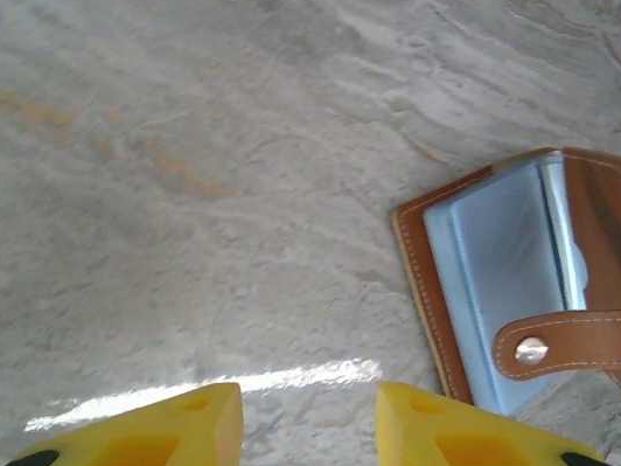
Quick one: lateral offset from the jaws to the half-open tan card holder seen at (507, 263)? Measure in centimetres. 8.6 right
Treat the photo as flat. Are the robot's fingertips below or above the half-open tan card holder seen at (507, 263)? below
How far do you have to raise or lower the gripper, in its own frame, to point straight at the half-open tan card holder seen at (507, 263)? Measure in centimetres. 2.4 down
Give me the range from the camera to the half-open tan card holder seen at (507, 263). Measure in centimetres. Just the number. 19.6
